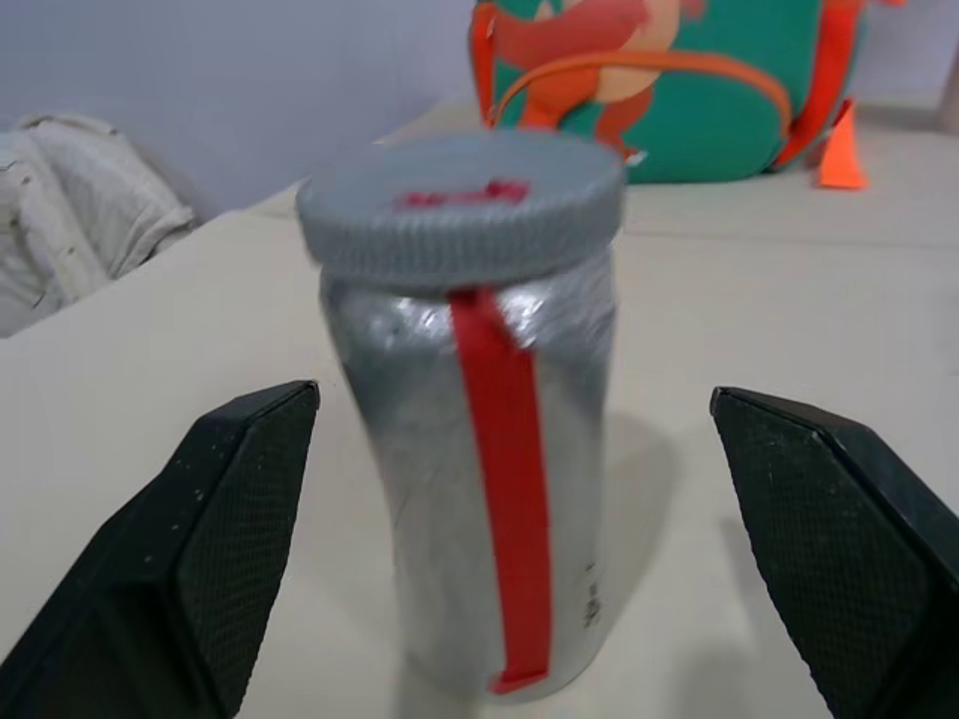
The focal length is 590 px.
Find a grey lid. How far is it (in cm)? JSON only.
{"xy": [504, 205], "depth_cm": 7.9}
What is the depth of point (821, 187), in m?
0.392
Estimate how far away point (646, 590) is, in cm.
14.7
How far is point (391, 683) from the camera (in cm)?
13.3
